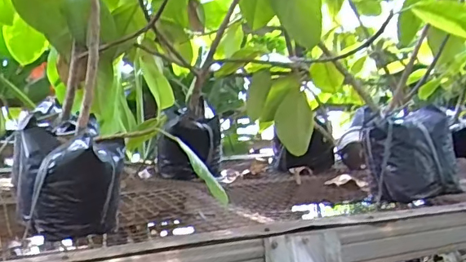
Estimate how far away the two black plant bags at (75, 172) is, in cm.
77.4
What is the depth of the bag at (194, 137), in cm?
128.7
